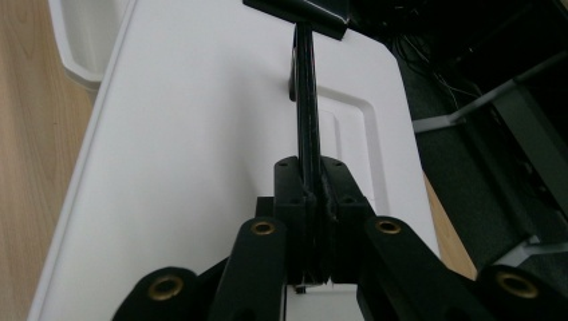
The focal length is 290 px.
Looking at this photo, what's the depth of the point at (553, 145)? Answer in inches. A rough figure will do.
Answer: Maybe 50 inches.
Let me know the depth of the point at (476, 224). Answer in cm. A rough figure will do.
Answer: Looks like 140 centimetres.
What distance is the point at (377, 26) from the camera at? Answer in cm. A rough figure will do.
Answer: Its depth is about 157 centimetres.
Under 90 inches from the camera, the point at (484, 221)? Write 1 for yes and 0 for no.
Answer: 1
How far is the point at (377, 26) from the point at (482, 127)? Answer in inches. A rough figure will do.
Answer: I get 35 inches.
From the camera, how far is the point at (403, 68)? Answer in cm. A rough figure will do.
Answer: Roughly 163 centimetres from the viewpoint.
